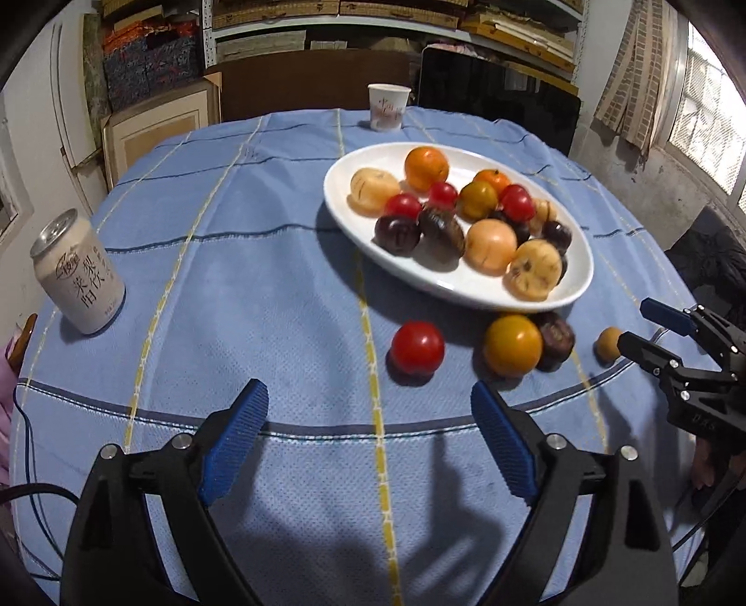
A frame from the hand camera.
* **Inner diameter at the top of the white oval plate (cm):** 22.8
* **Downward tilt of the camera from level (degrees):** 51
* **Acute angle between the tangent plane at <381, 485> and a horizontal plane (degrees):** 0
